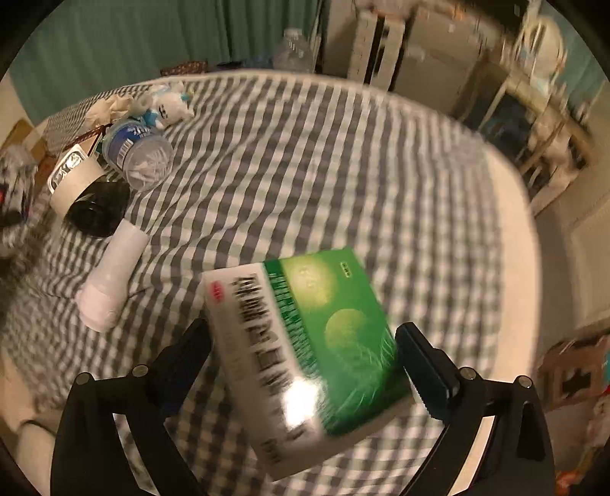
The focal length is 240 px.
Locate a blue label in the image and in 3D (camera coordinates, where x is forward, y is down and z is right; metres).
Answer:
[135,134], at (0.152, -0.112, -0.157)

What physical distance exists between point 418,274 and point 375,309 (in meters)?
0.075

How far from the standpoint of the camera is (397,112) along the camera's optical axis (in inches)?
8.77

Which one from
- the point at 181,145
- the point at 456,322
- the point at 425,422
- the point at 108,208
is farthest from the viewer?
the point at 181,145

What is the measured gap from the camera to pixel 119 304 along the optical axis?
0.140 metres

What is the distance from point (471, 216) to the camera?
0.178 metres

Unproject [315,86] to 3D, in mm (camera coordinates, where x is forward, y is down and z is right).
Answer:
(230, -204, 12)

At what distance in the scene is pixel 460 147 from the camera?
0.212 meters

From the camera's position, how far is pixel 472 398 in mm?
50

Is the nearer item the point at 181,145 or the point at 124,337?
the point at 124,337

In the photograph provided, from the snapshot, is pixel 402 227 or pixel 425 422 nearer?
pixel 425 422

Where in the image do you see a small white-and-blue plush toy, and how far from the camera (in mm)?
(168, 105), 186 mm

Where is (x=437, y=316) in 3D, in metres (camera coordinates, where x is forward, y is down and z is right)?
(0.149, 0.044, 0.097)

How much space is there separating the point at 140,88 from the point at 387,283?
1.606 ft

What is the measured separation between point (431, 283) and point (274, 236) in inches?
4.84

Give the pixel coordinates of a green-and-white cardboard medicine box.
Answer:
[305,343]

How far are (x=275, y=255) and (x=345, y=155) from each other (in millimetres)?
113

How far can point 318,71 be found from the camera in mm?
1401

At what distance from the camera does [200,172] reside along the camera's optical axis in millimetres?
193

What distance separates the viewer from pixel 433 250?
167 millimetres
